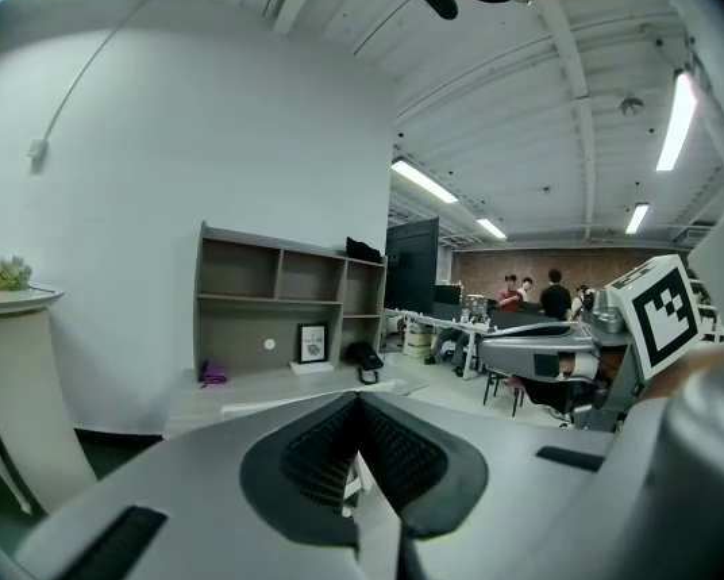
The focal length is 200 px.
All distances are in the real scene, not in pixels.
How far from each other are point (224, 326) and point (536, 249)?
609.1 cm

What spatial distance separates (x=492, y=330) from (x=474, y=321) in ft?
1.814

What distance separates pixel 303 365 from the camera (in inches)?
37.46

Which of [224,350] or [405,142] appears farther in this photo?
[405,142]

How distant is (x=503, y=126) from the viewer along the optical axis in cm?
151.6

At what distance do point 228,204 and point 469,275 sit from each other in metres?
5.897

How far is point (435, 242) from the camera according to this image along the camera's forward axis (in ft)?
4.594

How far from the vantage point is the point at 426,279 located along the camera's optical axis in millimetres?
1443

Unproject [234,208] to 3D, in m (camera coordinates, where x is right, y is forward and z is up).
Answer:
(-0.550, 0.760, 0.351)

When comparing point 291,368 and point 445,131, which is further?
point 445,131

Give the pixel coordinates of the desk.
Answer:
(257, 403)

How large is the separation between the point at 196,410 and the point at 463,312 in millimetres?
3043

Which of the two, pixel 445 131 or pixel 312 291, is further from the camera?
pixel 445 131

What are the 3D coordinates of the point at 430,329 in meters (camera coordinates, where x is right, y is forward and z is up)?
(1.245, 3.576, -0.717)

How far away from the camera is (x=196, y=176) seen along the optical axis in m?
0.646

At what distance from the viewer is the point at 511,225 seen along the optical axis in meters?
4.048

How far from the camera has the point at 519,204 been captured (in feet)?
10.002

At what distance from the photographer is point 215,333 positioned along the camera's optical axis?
0.750 metres
